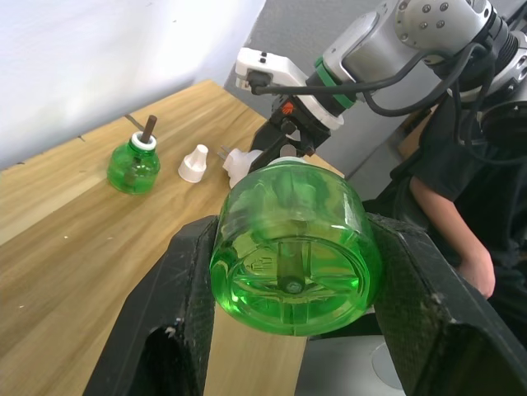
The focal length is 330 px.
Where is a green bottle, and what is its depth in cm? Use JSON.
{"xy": [297, 266], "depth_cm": 7.9}
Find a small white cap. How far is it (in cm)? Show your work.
Pixel: (193, 167)
Edge pixels: (186, 179), (204, 145)
Size in the image = sqrt((204 - 186)^2 + (179 - 145)^2) = 38 px
Real size: about 4.0 cm
Distance from the camera = focal length * real size / size in the image = 330 * 4.0 / 38 = 34.7 cm
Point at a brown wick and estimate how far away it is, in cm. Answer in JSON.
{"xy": [145, 138], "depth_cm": 27.3}
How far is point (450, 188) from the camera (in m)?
0.796
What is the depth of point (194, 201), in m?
0.321
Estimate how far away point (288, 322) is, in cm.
8.8
